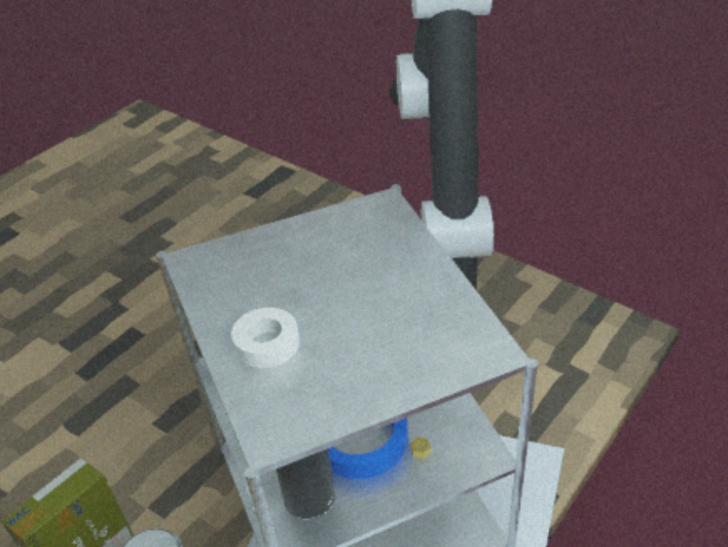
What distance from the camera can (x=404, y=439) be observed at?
88.5 centimetres

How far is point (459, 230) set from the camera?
3.638ft

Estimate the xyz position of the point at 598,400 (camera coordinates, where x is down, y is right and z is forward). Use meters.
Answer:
(0.179, 0.330, 1.152)

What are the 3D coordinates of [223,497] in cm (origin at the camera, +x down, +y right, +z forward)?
(28.5, -17.7, 108.1)

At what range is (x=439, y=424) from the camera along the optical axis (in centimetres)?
92.6

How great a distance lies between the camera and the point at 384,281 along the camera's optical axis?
86.2 centimetres

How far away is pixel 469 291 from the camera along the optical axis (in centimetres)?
84.3

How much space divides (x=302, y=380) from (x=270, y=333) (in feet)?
0.229

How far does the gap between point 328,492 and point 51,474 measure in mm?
473

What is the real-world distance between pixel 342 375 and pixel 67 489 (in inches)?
13.23

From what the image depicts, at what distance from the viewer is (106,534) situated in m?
0.948

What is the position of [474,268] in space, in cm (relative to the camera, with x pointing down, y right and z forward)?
(-0.7, 15.5, 117.1)

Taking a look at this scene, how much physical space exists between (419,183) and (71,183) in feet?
4.077

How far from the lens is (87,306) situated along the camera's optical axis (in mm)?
1364

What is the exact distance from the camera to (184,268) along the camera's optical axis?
0.895 metres

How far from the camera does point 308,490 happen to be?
812 millimetres

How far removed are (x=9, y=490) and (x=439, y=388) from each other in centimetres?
65.4
